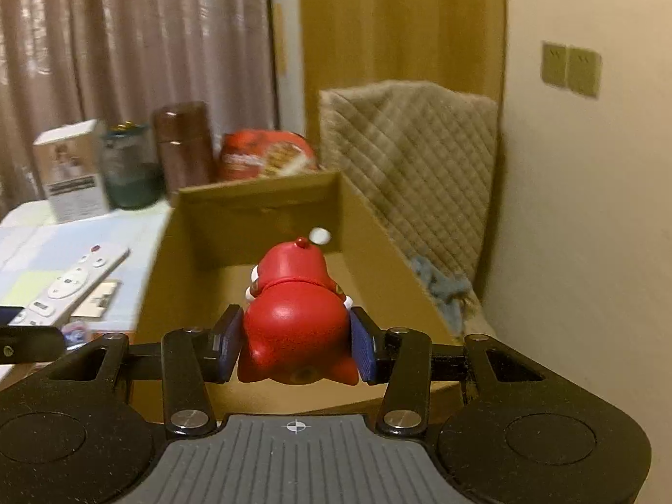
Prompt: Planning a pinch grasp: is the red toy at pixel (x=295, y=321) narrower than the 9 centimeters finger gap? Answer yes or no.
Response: yes

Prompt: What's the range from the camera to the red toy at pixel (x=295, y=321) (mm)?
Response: 121 millimeters

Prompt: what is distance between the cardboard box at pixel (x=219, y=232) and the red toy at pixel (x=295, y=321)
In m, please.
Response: 0.373 meters

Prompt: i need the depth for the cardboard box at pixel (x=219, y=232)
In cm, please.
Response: 47.9 centimeters

